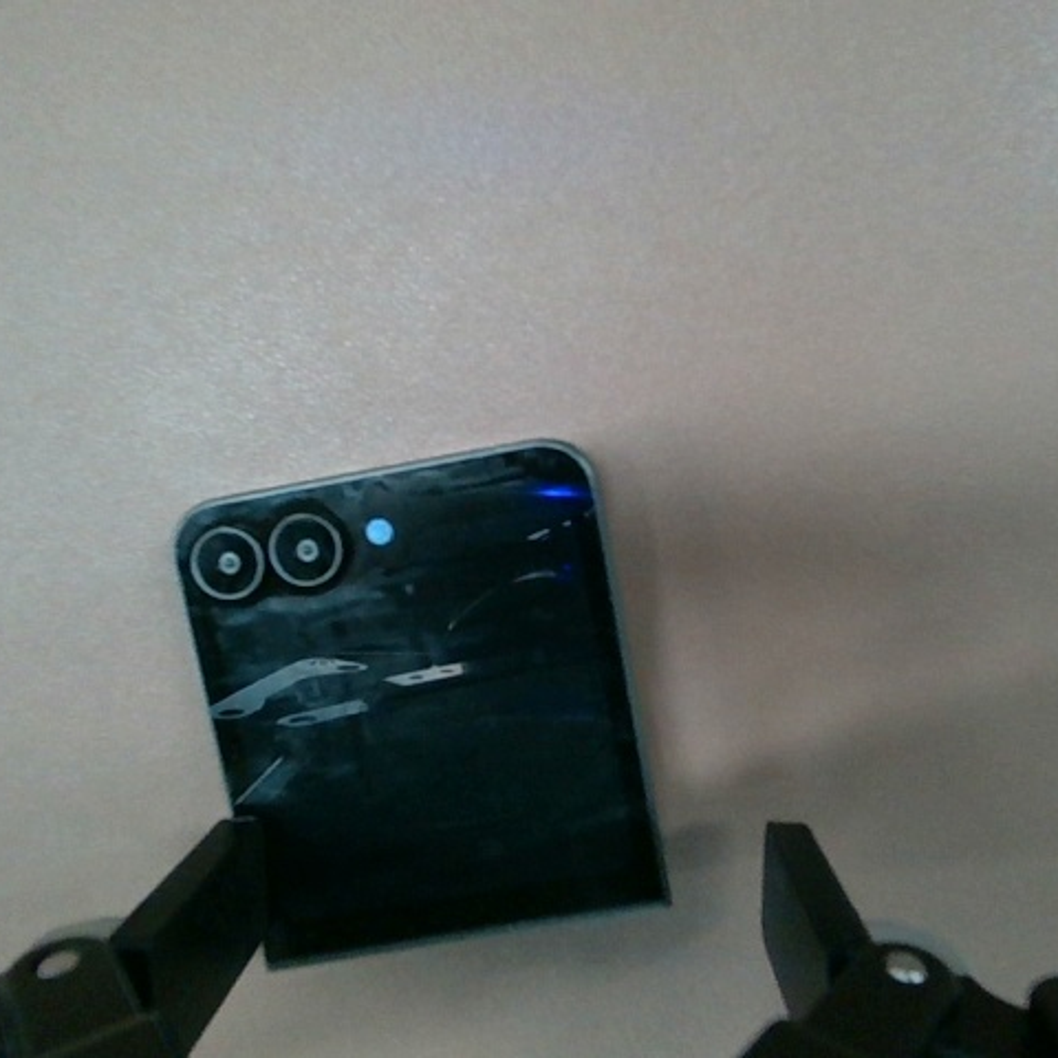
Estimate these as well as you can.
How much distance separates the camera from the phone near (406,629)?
About 14.3 centimeters.
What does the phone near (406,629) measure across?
7.0 centimeters, roughly.
